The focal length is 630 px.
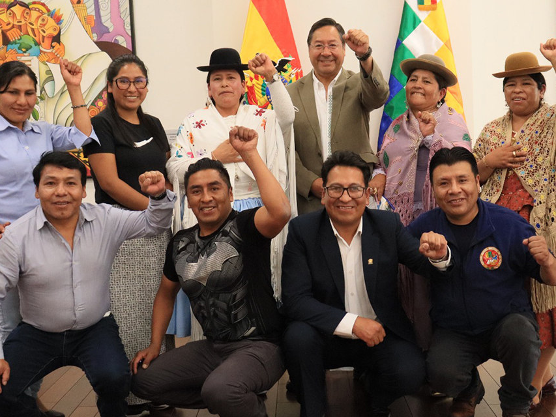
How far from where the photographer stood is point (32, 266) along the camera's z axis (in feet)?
7.81

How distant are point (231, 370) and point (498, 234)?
1110 mm

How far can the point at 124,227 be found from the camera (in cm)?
254

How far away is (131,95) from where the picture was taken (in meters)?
2.79

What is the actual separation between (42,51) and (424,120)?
3.07 meters

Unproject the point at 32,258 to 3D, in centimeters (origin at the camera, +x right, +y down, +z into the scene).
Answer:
(-89, 18, 238)

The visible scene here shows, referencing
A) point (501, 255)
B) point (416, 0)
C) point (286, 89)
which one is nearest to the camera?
point (501, 255)

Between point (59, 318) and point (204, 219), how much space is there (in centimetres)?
66

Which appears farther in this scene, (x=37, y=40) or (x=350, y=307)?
(x=37, y=40)

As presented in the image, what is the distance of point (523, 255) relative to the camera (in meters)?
2.30

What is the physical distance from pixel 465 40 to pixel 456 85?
0.44 meters

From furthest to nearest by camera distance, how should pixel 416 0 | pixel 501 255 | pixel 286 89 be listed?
pixel 416 0 > pixel 286 89 > pixel 501 255

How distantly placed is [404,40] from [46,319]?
292 cm

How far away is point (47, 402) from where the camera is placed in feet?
9.95

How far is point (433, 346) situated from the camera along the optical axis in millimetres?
2358

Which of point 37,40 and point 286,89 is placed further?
point 37,40

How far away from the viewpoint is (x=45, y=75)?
181 inches

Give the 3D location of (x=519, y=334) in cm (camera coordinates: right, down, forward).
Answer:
(87, 45, 220)

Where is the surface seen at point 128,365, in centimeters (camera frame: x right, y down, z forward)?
(-56, 59, 240)

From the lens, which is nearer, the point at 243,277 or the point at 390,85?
the point at 243,277

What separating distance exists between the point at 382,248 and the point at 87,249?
1.12 meters

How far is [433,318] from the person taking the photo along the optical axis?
246 cm

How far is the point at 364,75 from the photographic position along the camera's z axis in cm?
289
